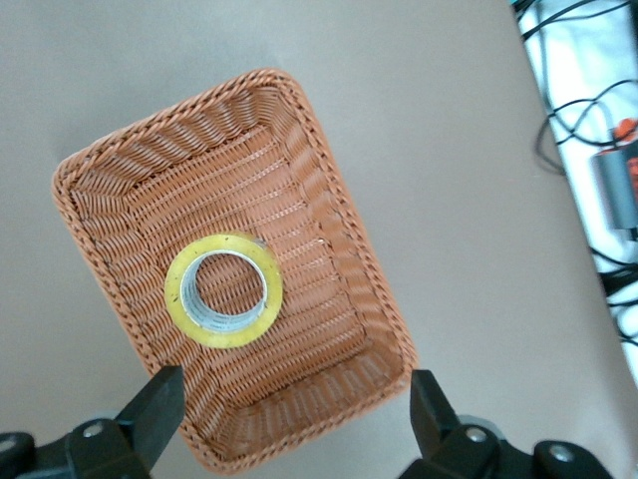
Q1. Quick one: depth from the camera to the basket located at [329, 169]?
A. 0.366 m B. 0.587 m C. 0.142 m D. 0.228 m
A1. A. 0.366 m

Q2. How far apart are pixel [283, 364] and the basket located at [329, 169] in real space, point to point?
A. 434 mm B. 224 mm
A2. B. 224 mm

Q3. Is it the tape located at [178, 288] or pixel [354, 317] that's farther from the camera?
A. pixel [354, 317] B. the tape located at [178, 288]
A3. A. pixel [354, 317]

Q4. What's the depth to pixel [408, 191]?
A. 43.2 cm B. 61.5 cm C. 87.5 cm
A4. A. 43.2 cm

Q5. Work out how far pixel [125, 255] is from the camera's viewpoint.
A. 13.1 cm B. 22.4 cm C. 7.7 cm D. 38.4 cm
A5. D. 38.4 cm

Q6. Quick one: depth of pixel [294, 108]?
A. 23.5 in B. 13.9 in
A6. B. 13.9 in

